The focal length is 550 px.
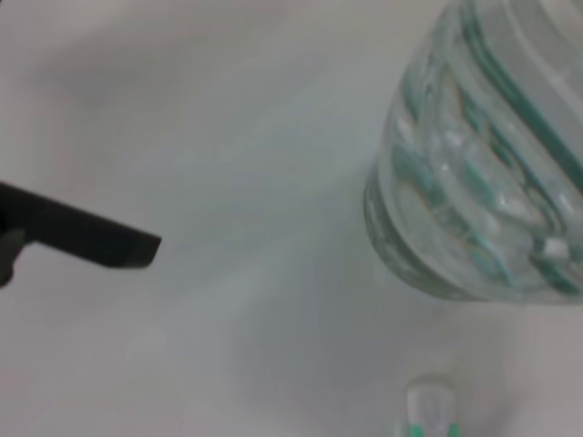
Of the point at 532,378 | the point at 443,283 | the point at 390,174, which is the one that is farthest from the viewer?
the point at 532,378

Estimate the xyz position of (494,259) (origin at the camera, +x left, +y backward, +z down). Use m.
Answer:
(-0.030, -0.085, 0.006)

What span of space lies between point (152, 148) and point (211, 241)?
0.041 meters

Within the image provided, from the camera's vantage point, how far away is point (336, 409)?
7.34 inches

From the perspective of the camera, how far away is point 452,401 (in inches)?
7.31

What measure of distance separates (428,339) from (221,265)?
2.99 inches

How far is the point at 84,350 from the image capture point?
0.193m

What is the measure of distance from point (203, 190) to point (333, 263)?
54 millimetres

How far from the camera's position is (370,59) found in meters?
0.205

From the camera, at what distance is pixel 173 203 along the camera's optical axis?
0.654ft

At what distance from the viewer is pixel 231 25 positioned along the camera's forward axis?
209 mm

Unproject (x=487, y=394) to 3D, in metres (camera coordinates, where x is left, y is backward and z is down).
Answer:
(-0.063, -0.185, 0.058)

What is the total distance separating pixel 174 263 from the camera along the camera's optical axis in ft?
0.643

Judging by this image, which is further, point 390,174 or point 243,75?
point 243,75

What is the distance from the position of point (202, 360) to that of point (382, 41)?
5.22 inches

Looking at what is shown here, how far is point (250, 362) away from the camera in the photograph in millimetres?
190

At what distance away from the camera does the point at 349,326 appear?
19.0 cm

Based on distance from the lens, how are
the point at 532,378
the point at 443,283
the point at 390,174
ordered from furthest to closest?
the point at 532,378 → the point at 443,283 → the point at 390,174

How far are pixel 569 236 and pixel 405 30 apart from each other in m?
0.154

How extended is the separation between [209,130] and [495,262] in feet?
0.456

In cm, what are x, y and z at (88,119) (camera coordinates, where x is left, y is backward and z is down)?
(7.7, -20.6, -3.7)

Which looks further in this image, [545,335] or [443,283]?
[545,335]
